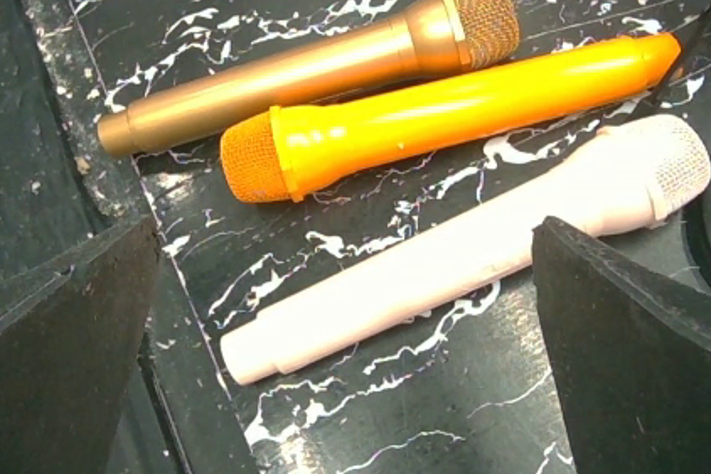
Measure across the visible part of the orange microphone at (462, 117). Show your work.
Actual span ≈ 21.9 cm
Opposite edges: (225, 165), (659, 78)
Span in the image = sqrt((659 - 225)^2 + (165 - 78)^2) = 443 px
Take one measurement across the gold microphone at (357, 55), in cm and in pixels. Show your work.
Actual span ≈ 23.0 cm
Opposite edges: (100, 122), (515, 15)
Span in the image = sqrt((515 - 100)^2 + (122 - 15)^2) = 429 px
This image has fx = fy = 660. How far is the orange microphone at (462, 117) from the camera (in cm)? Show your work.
Depth = focal length * actual span / span in the image = 660 * 21.9 / 443 = 32.6 cm
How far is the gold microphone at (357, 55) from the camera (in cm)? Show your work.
Depth = focal length * actual span / span in the image = 660 * 23.0 / 429 = 35.4 cm
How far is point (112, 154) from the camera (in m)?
0.366
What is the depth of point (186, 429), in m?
0.317
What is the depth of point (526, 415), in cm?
28.9
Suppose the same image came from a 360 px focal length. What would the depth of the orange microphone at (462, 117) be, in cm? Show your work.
Depth = focal length * actual span / span in the image = 360 * 21.9 / 443 = 17.8 cm
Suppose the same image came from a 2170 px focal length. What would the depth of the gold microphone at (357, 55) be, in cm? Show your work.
Depth = focal length * actual span / span in the image = 2170 * 23.0 / 429 = 116.3 cm
